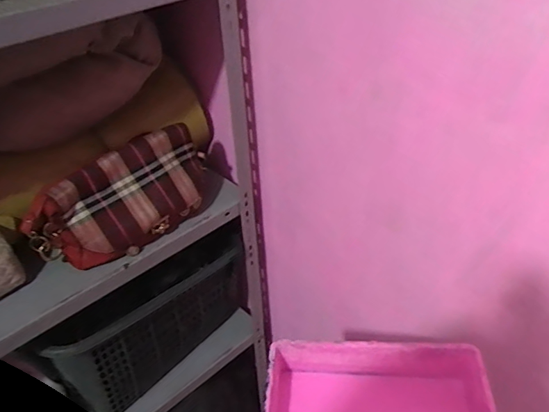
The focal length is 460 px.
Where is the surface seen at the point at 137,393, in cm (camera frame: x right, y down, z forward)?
(-32.1, 43.8, 108.5)

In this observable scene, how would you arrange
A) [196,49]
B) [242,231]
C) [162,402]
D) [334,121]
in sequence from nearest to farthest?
[334,121] < [196,49] < [242,231] < [162,402]

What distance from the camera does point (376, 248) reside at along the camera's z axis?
0.877m

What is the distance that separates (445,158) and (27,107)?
68.6 centimetres

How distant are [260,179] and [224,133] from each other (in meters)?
0.161

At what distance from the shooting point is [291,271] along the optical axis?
111.8 cm

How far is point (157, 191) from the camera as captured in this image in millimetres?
863

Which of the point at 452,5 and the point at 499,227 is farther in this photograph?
the point at 499,227

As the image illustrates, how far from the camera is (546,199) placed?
577mm

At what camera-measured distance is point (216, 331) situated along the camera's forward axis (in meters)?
1.262

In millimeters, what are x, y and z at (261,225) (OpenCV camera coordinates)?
(-31, 48, 1123)

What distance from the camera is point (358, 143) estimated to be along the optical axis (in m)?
0.776

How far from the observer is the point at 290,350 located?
2.134 feet

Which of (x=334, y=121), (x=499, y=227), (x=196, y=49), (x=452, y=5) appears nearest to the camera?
(x=452, y=5)

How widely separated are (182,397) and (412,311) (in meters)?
0.638

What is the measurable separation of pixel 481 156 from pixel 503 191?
0.054m

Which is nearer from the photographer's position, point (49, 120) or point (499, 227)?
point (499, 227)

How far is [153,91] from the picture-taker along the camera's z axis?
0.943m

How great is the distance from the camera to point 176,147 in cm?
90.0

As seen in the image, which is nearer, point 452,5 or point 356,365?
point 452,5

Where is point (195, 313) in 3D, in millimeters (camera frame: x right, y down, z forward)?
(-187, 255, 1102)

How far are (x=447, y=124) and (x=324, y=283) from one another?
0.533 meters

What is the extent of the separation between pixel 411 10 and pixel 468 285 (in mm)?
424
